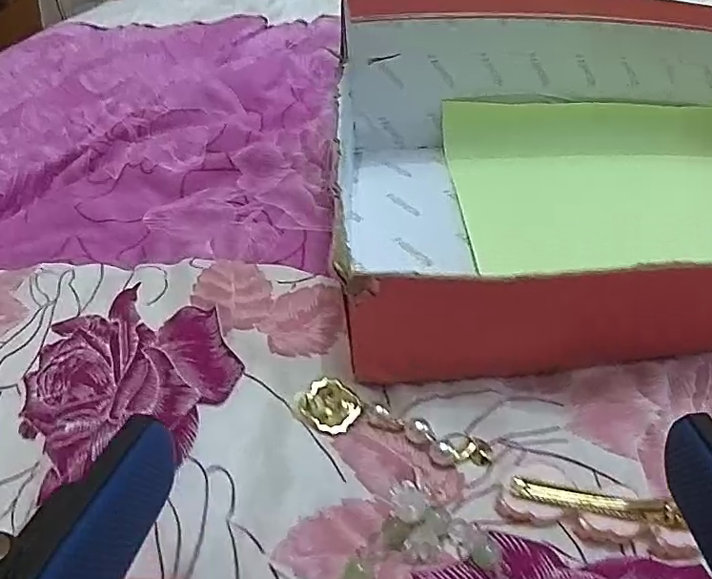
Give an estimate of the distance between the red open box at (643, 320) and the green sheet at (624, 192). Round it. Spell it out.
Twelve centimetres
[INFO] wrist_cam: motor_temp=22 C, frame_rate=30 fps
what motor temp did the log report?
The log reported a motor temperature of 22 C.
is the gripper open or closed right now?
The gripper is open.
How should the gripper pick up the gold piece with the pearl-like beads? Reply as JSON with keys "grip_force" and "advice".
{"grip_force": "low", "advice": "Pinch it gently, lift slowly and avoid pulling on the beads."}
Tell me if the spot at pixel (530, 312) is nearer to the camera than 7.7 centimetres.
No
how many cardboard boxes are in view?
There is one cardboard box in view.
i need the depth for the pink hair clip at (591, 506)
Round it. Spell it out.
Fifteen centimetres
